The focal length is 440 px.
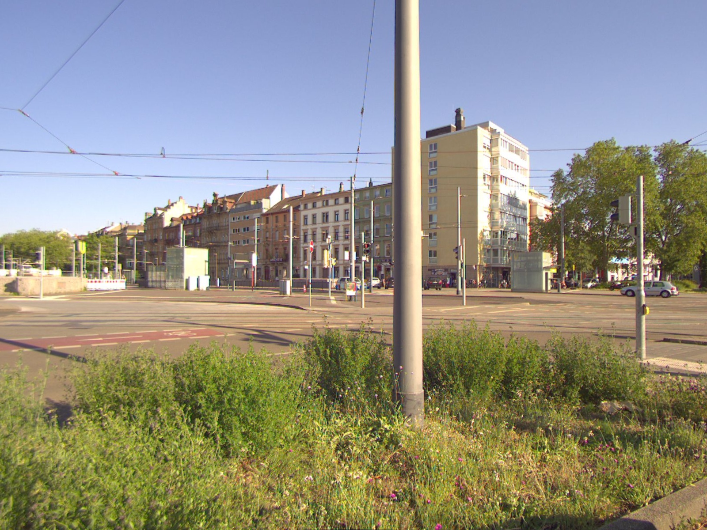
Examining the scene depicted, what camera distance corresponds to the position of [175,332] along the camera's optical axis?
11.2 meters

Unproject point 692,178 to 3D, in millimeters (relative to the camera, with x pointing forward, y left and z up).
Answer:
(60667, -47120, 11577)

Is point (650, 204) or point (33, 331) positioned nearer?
point (33, 331)

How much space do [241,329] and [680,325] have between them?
13.4 metres

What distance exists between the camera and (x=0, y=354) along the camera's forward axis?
8067 mm

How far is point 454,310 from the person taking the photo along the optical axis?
61.4 feet

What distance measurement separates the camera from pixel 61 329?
11.8m

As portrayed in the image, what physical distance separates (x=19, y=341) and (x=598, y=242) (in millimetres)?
68835

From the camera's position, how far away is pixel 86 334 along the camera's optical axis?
10787 millimetres

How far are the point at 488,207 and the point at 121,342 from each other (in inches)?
2508

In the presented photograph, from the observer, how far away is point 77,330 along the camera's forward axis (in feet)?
37.6

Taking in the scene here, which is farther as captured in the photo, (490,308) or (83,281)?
(83,281)

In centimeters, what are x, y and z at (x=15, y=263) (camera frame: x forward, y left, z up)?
(5102, 3974, 13)

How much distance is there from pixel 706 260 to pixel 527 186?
2862 cm

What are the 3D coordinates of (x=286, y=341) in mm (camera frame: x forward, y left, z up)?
(9849, 1530, -1672)

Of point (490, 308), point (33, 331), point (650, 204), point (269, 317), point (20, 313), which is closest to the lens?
point (33, 331)

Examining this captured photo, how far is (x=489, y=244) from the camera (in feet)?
219

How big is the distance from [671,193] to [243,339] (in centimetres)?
6467

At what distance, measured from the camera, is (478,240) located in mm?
64292

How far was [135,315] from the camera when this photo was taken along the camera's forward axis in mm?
16038

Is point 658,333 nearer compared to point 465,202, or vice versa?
point 658,333

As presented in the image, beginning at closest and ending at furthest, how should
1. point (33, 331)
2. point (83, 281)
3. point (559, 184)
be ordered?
point (33, 331)
point (83, 281)
point (559, 184)

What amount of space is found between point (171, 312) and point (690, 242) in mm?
64194
